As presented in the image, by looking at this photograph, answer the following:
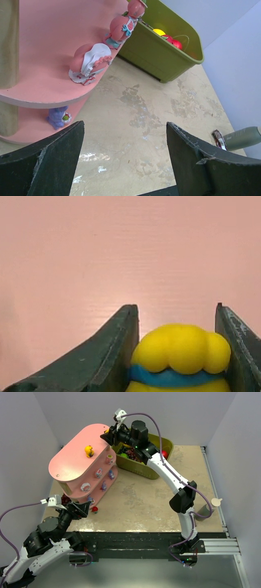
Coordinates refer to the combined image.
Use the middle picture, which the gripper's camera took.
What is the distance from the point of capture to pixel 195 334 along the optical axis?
0.322ft

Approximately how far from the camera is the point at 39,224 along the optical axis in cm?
25.8

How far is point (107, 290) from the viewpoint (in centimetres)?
21.5

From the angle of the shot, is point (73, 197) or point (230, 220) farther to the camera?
point (73, 197)

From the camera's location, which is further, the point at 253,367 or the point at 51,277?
the point at 51,277

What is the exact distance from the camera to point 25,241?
24.9 centimetres

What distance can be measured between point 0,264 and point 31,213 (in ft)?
0.148

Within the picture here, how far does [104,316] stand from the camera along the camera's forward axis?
0.204 m

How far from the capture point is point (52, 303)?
21.5cm

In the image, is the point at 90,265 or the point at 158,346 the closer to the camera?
the point at 158,346

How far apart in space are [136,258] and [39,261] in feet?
0.186

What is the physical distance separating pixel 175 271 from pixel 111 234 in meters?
0.051

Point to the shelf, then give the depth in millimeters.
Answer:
[155,237], 237 millimeters

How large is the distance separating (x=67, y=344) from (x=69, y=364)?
10.7cm

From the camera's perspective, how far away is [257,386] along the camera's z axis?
0.243 feet

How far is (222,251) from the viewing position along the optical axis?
22.2 cm

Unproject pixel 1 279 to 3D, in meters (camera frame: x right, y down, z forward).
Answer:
(-0.071, -0.008, 0.231)

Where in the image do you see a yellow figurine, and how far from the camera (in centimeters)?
(176,384), 10.0 centimeters

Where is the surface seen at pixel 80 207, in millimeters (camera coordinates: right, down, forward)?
(-32, -57, 263)
